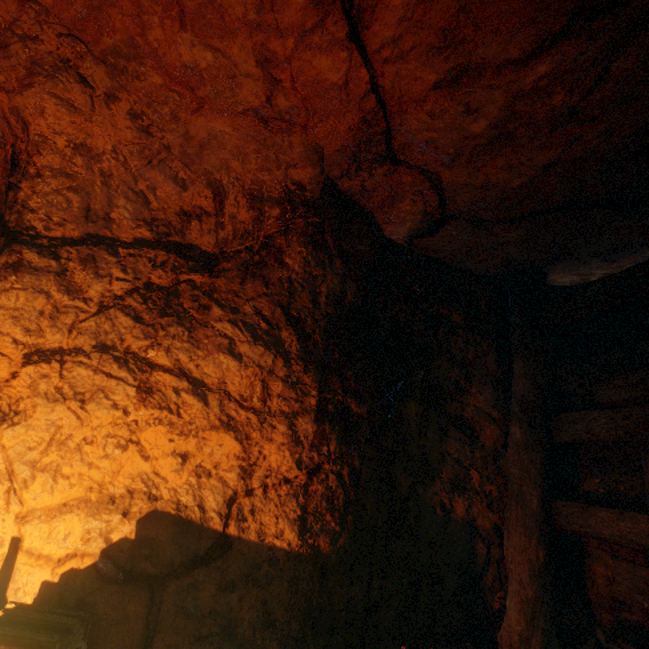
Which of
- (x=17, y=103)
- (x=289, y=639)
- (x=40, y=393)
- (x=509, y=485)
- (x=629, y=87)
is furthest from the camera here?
(x=509, y=485)

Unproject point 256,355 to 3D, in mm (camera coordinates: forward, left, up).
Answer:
(3640, 586, -250)

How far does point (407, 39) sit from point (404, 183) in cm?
132

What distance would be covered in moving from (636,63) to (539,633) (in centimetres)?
397

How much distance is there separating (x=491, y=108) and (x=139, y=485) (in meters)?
3.71

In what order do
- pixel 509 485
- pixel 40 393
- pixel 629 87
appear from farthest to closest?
pixel 509 485
pixel 40 393
pixel 629 87

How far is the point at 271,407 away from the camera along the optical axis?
3.65m

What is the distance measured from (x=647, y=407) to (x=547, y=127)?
2.06m

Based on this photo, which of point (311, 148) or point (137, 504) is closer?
point (311, 148)

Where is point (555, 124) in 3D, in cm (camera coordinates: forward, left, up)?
(255, -139, 122)

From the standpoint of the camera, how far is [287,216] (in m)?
3.63

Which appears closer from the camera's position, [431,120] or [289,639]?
[431,120]

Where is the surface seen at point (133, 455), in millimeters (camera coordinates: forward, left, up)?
(3460, 1543, -1042)

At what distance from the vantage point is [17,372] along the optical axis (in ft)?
11.0

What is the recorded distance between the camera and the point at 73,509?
3434mm

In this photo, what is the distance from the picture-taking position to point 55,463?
3442 mm

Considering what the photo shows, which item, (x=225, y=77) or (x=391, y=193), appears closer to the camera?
(x=225, y=77)

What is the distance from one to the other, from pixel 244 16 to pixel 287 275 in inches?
77.7

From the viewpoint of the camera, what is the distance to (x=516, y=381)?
4.20m

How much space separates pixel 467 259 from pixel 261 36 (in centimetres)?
304

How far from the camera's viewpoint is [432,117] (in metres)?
2.69

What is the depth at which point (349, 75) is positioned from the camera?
95.1 inches

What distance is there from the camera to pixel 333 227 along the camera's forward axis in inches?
146
